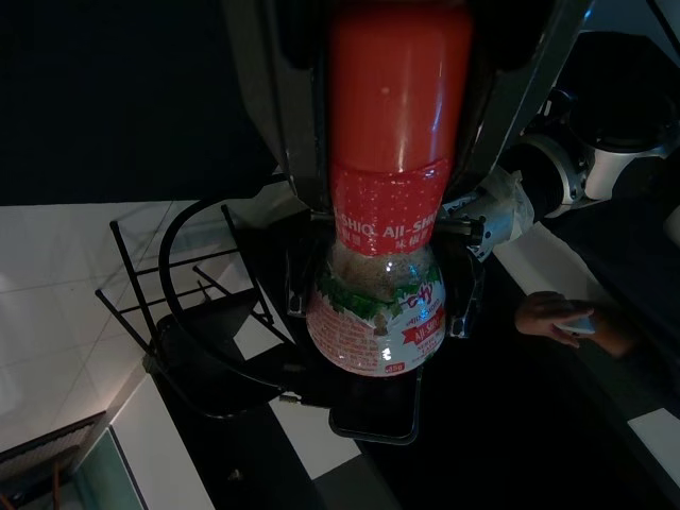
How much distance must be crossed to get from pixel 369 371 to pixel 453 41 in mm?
88

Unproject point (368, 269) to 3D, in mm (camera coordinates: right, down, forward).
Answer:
(7, 2, 100)

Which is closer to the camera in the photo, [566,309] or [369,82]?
[369,82]

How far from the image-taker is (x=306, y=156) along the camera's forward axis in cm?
7.2

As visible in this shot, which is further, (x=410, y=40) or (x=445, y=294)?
(x=445, y=294)

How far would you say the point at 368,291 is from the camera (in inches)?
4.00

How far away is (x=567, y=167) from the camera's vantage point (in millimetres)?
306

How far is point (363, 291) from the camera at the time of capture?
10.2 cm

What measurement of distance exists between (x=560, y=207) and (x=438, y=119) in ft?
0.979

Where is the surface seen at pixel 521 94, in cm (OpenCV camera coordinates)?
(2.7, -2.5, 6.4)

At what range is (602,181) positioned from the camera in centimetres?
31.1

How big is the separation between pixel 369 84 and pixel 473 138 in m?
0.020

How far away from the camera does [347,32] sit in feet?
0.199

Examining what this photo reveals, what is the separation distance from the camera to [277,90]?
0.062m

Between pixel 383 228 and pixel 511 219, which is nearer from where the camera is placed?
pixel 383 228

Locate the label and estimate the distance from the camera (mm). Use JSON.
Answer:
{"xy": [378, 313], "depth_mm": 104}

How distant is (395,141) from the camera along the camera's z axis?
6.8 centimetres

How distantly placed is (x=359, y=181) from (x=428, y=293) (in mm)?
47

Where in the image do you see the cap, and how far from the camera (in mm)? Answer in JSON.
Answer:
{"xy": [401, 85], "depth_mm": 63}
